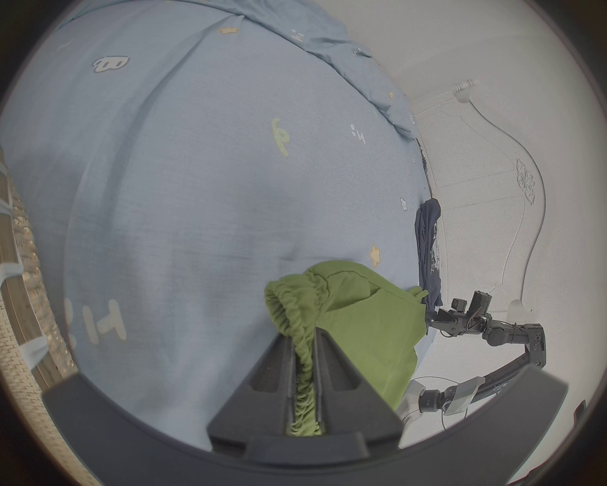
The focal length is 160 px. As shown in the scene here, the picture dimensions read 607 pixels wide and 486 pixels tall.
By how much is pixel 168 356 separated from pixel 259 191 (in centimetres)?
15.0

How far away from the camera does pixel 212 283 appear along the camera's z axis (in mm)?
109

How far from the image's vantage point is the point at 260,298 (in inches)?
5.19

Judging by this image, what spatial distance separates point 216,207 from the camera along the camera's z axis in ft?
0.384

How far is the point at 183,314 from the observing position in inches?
3.66

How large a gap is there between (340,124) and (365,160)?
8.4 cm

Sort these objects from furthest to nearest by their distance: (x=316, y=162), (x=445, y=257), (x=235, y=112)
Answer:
1. (x=445, y=257)
2. (x=316, y=162)
3. (x=235, y=112)

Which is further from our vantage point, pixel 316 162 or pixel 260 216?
pixel 316 162

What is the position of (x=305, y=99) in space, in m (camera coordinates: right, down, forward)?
(0.004, -0.218, 0.200)

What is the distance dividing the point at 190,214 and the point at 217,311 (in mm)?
74

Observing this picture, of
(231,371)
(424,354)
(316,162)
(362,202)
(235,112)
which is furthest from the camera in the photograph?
(424,354)

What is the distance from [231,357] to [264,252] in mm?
92

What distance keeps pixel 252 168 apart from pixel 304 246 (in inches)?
3.57

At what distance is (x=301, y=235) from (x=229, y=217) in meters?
0.072

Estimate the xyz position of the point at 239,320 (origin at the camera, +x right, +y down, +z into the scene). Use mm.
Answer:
(-51, 62, 118)

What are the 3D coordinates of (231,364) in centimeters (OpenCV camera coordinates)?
(-5.8, 9.7, 10.7)

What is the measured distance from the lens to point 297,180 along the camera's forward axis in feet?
0.563

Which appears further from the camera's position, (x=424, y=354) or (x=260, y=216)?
(x=424, y=354)

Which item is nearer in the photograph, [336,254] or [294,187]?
[294,187]

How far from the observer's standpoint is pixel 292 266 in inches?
6.13

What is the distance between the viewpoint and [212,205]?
0.378ft

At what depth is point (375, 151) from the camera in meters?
0.323

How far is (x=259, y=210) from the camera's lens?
0.460 feet
